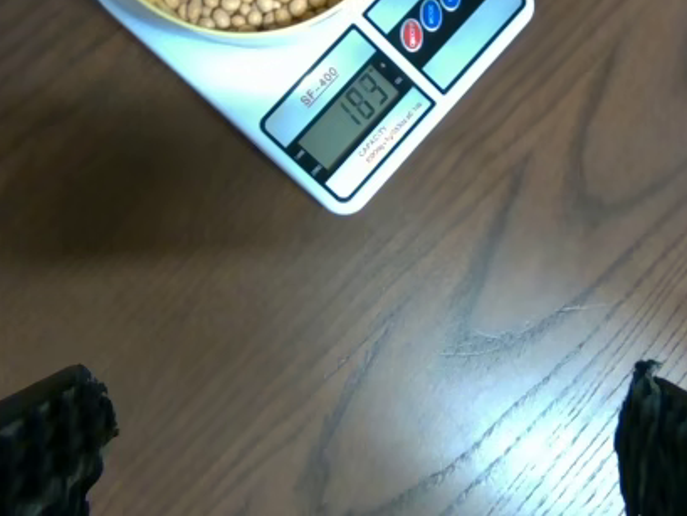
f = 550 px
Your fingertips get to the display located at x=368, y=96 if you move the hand 0 mm to the right, 7 mm up and 190 mm forward.
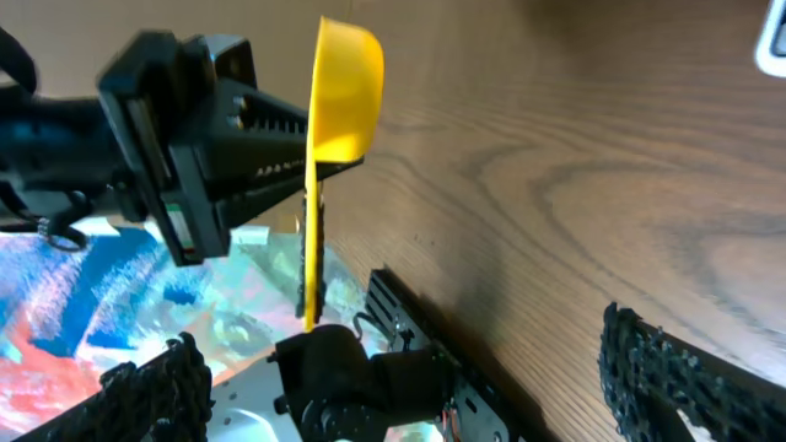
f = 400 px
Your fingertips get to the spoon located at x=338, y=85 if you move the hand 21 mm to the left, 53 mm up and 99 mm forward.
